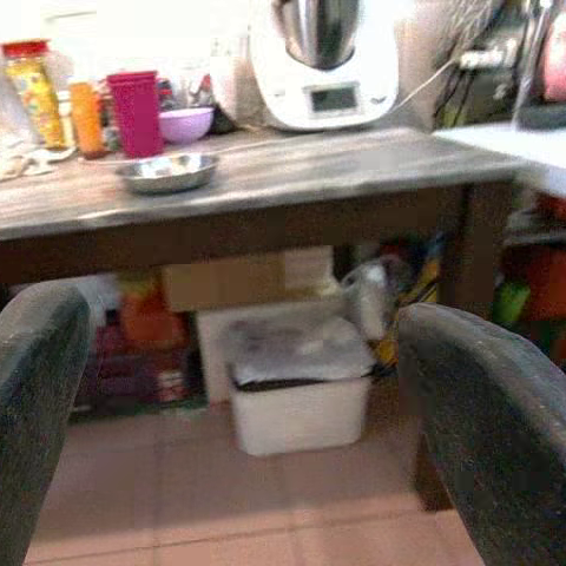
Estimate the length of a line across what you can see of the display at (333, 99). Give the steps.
Actual size: about 8.9 cm
Opposite edges: (312, 102), (356, 97)
Apparent size = sqrt((356 - 312)^2 + (102 - 97)^2) = 44 px
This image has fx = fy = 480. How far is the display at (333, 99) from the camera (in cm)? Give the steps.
Depth = focal length * actual size / apparent size = 480 * 8.9 / 44 = 97.1 cm
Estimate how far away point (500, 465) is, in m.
0.068
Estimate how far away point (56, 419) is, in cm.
8.2
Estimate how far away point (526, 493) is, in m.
0.063
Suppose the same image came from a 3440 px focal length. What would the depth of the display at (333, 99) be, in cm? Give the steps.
Depth = focal length * actual size / apparent size = 3440 * 8.9 / 44 = 695.8 cm
